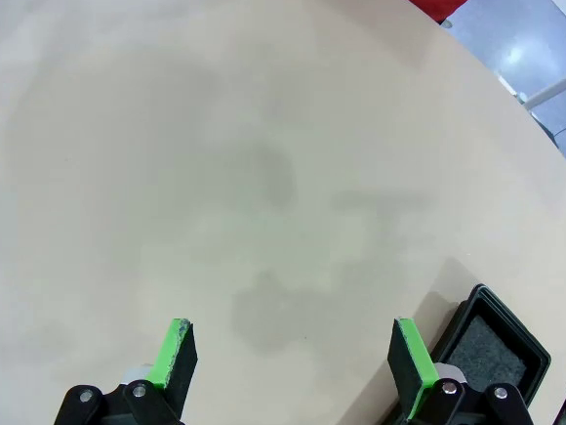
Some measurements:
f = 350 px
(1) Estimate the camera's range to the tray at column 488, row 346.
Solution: I'd say 0.259 m.
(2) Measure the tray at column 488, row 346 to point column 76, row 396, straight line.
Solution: Straight line: 0.309 m.
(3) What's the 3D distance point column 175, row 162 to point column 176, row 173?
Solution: That's roughly 0.009 m.
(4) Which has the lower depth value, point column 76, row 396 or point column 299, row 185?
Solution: I'd say point column 76, row 396.
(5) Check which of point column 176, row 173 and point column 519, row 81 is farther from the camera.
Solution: Point column 519, row 81 is further away.
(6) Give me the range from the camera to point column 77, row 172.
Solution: Point column 77, row 172 sits about 0.243 m away.
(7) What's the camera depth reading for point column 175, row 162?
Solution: Approximately 0.258 m.
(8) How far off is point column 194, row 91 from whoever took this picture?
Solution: About 0.270 m from the camera.
